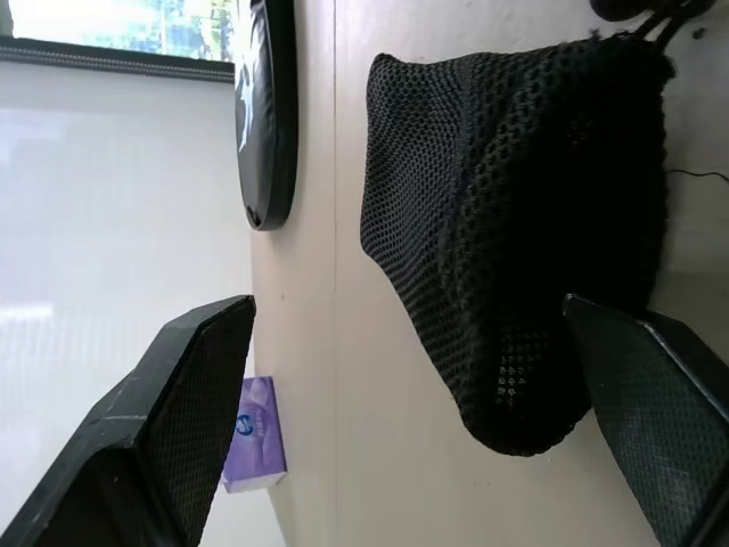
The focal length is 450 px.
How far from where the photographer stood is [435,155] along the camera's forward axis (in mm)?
135

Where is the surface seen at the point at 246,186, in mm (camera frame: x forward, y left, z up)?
(476, 126, 96)

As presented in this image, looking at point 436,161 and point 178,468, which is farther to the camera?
point 436,161

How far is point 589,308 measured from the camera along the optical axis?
0.085 m

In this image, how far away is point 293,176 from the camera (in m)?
0.395

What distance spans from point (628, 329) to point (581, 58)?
50 millimetres

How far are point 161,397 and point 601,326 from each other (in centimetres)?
7.5

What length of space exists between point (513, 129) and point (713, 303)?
0.052 meters

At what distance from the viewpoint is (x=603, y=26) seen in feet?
0.329

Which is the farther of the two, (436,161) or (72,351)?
(72,351)

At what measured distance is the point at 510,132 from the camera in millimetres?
85

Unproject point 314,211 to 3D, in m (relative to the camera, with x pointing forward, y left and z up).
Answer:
(0.337, 0.037, 0.049)

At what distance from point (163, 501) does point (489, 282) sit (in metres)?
0.067

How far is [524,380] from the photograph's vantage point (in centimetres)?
9.3

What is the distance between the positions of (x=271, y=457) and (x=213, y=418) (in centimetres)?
45.7

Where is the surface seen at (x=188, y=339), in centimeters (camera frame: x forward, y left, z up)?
(7.1, 2.8, -1.0)

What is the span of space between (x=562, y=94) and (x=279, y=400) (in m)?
0.474

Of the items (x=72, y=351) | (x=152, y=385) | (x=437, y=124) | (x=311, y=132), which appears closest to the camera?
(x=152, y=385)

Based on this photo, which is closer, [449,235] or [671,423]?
[671,423]

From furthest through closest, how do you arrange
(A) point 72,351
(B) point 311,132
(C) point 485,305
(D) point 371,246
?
(A) point 72,351, (B) point 311,132, (D) point 371,246, (C) point 485,305

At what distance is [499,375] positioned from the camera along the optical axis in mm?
93

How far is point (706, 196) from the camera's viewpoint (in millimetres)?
85

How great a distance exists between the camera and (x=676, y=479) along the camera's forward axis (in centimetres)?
6.4
